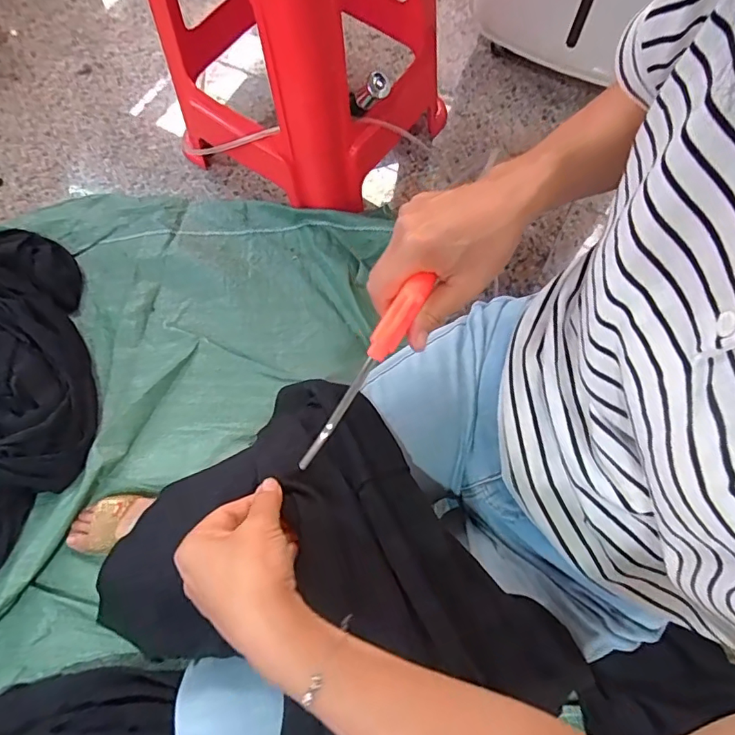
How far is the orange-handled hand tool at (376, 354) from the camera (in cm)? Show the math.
Edges: (429, 272), (300, 470)
Physical size across the view ≈ 16.1 cm
Size in the image = √((429 - 300)² + (470 - 272)²) = 236 px
Focal length ≈ 490 px
Distance from the camera = focal length × physical size / size in the image = 490 × 16.1 / 236 = 33.4 cm
